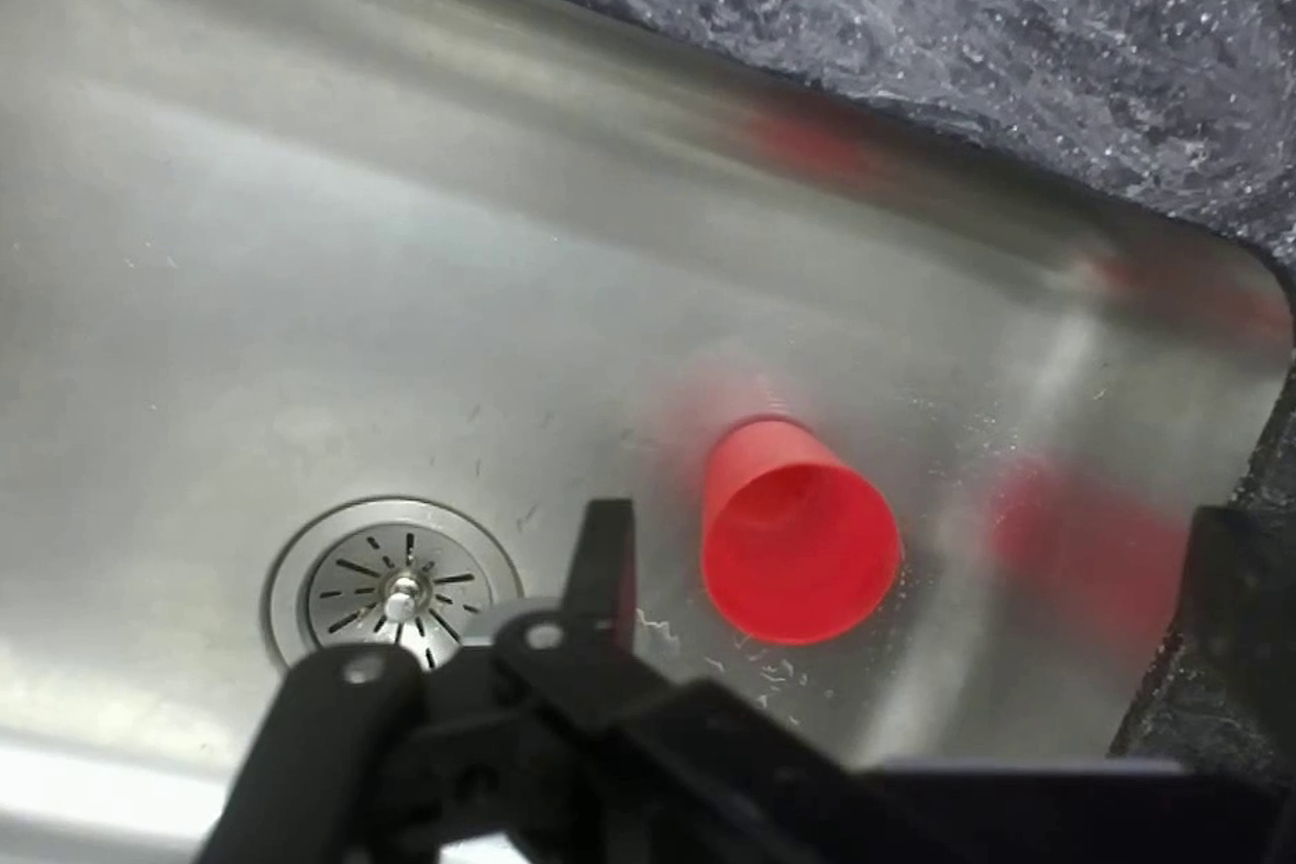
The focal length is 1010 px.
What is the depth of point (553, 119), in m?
0.418
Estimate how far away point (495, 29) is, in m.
0.401
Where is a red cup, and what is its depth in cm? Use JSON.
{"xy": [800, 546], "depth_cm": 44.1}
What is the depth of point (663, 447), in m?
0.473
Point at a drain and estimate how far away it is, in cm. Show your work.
Location: (394, 567)
Edge pixels: (270, 578), (518, 587)
Span in pixels = √((518 − 270)² + (587 − 578)²) = 248 px
Physical span ≈ 11.2 cm
Depth = focal length × physical span ÷ span in pixels = 1010 × 11.2 ÷ 248 = 45.6 cm
